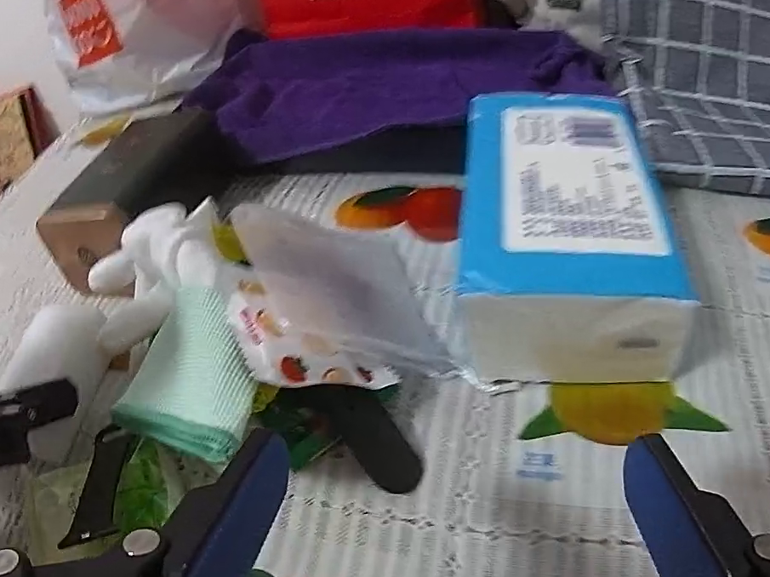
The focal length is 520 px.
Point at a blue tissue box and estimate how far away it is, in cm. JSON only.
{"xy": [573, 279], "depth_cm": 18.3}
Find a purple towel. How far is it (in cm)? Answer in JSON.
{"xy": [285, 99], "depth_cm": 43.7}
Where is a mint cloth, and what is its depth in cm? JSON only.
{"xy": [191, 395], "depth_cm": 16.8}
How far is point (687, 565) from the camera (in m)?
0.075
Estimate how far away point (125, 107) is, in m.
0.487
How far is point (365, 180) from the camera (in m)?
0.338
